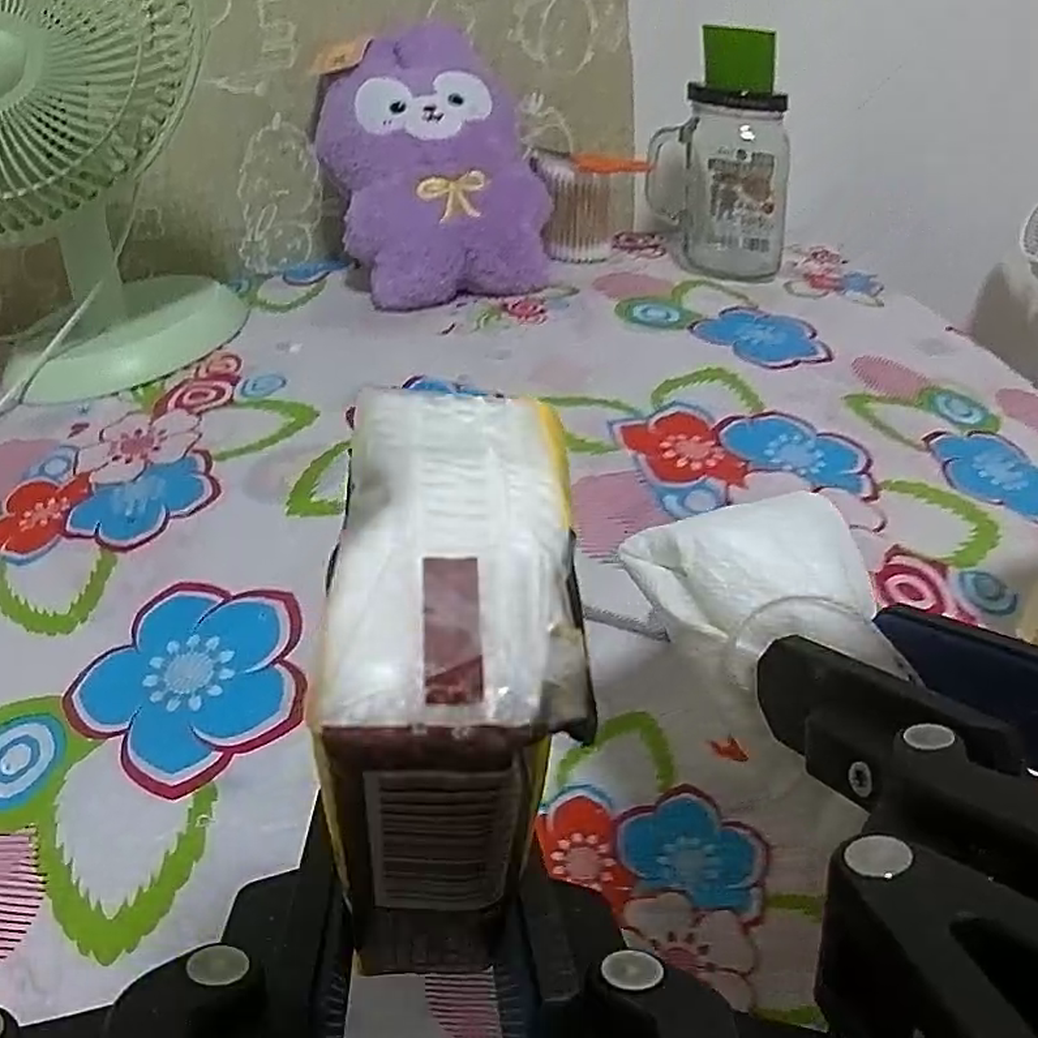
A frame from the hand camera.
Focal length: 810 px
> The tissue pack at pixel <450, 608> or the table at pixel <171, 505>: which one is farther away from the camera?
table
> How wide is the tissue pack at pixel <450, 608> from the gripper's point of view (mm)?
23
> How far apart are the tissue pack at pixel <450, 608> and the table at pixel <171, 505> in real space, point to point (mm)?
304
